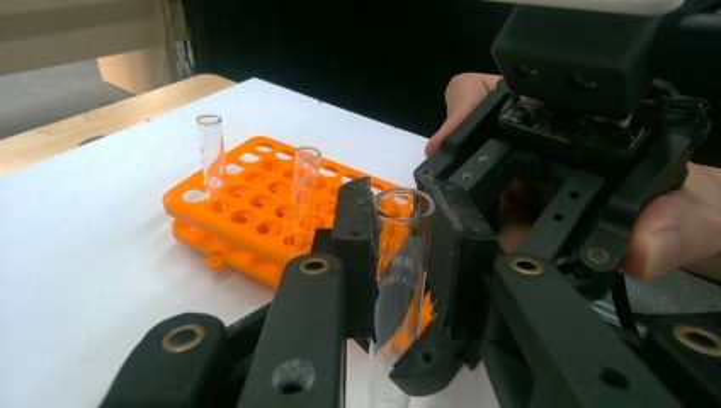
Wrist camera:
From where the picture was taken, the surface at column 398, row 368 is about 92 mm away.
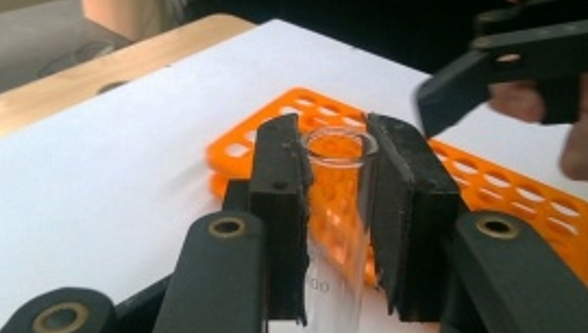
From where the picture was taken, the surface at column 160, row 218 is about 339 mm away.
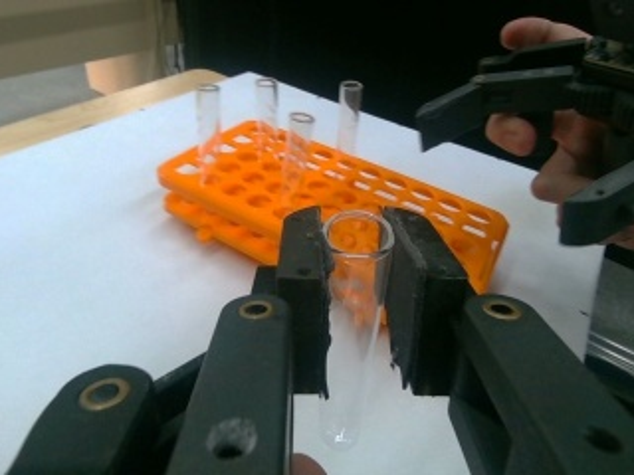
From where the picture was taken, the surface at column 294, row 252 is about 86 mm away.
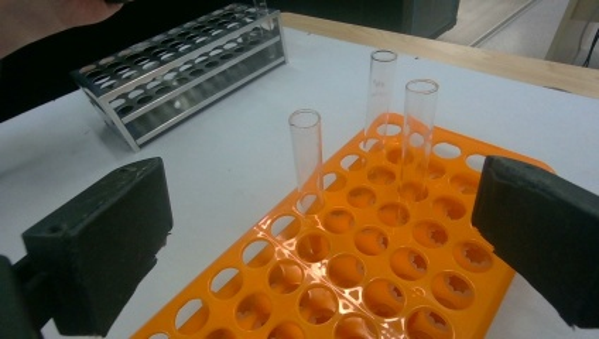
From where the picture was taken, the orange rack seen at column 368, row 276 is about 153 mm away.
